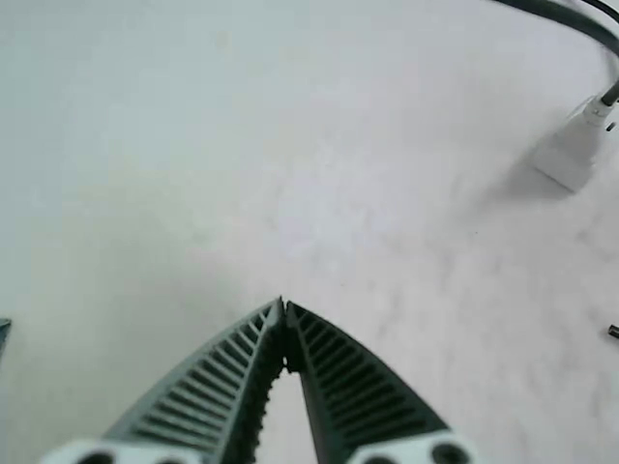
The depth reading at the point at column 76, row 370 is 7.9 in.
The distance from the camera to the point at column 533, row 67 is 9.5 in.
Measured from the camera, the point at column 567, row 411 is 6.8 in away.
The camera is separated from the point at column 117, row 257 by 8.7 in.
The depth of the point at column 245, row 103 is 10.0 in.
